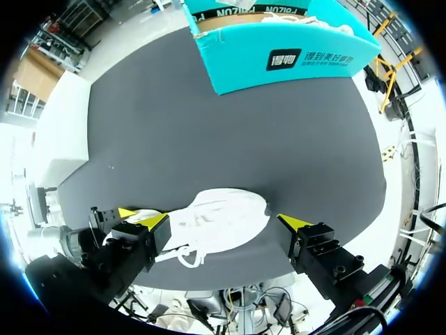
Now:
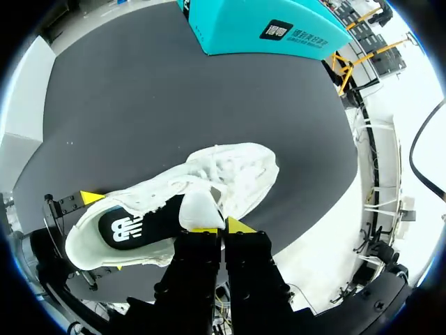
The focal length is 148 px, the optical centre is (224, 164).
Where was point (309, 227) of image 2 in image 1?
hidden
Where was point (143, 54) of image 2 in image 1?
[162, 95]
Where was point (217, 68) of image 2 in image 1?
[228, 109]
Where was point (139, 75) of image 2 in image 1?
[160, 118]
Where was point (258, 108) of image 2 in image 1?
[266, 150]
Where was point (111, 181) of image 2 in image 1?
[143, 202]
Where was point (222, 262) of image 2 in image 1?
hidden
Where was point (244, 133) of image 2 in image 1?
[248, 175]
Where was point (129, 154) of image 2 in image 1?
[156, 185]
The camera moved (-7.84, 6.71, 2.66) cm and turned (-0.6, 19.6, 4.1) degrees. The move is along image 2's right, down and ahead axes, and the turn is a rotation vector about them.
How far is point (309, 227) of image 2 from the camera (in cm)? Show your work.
Match in image 1: hidden, so can't triangulate
Depth ≈ 27.0 cm
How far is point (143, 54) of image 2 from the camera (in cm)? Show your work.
Match in image 1: (162, 95)
Lens distortion: too large to triangulate
Depth ≈ 19.0 cm
